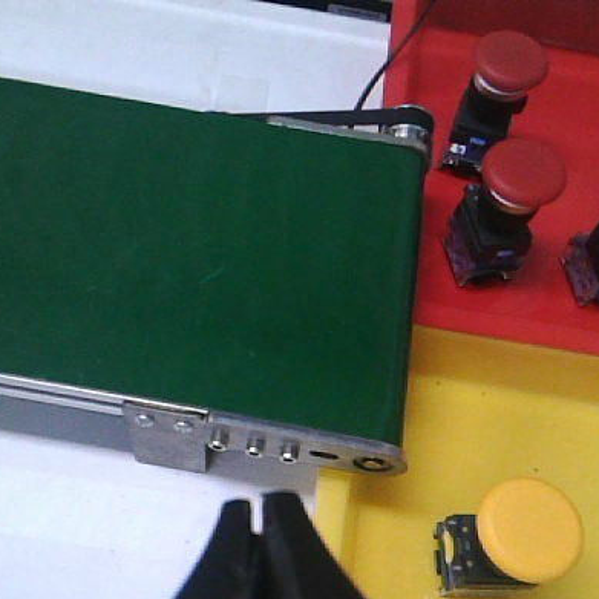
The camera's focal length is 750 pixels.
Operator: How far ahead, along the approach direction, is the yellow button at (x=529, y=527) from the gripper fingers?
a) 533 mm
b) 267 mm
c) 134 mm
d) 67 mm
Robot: c
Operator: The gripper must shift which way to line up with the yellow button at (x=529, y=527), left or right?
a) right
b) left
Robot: a
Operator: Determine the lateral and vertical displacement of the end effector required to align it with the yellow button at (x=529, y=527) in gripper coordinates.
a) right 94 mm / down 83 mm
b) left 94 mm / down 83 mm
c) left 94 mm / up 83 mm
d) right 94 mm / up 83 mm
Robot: a
